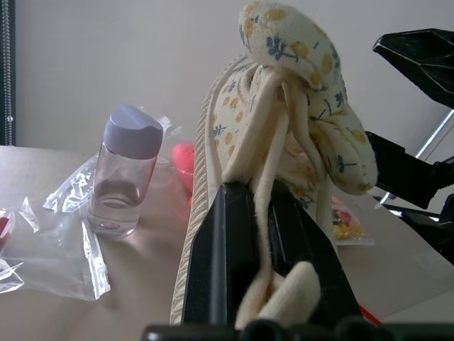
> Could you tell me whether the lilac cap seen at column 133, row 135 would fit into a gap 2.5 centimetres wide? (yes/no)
no
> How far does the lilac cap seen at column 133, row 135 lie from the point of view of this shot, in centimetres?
24.8 centimetres
